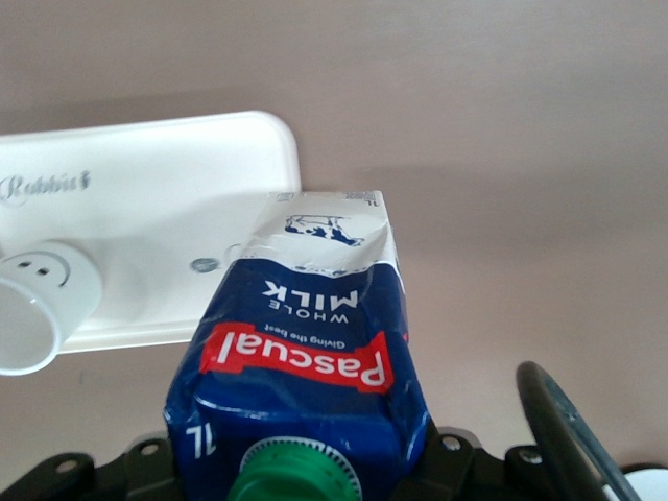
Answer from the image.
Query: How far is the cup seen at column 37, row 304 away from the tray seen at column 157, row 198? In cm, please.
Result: 12.8 centimeters
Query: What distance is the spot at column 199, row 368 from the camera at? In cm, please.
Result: 10.7 centimeters
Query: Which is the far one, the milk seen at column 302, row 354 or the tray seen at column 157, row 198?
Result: The tray
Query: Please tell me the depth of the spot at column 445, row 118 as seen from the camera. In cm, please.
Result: 35.6 centimeters
